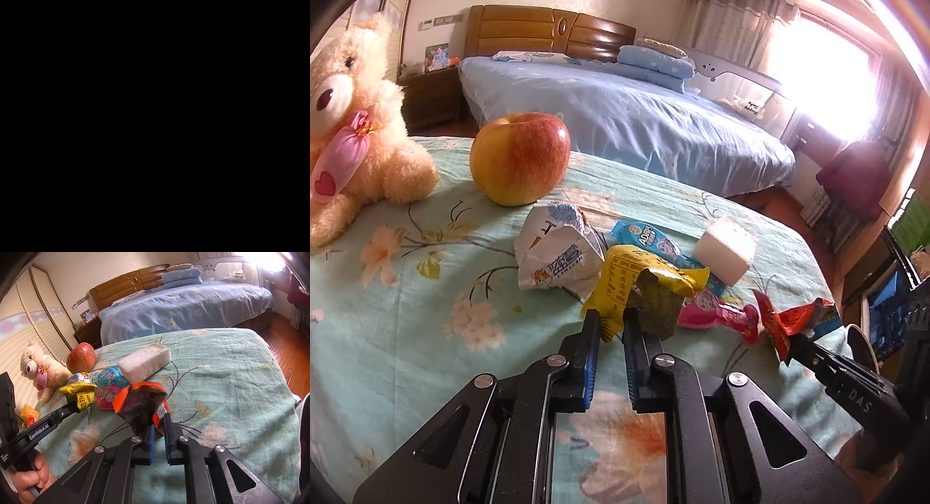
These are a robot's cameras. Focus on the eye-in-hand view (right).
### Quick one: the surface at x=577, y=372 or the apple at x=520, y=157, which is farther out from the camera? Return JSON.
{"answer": "apple at x=520, y=157"}

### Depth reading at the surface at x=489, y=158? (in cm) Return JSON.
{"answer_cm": 15.5}

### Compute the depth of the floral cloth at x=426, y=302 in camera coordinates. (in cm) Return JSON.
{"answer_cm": 12.2}

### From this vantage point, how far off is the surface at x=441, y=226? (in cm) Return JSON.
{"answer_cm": 16.6}

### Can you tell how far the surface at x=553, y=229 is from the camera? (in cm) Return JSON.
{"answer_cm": 13.9}

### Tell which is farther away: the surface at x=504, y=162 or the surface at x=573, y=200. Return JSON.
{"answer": "surface at x=573, y=200"}

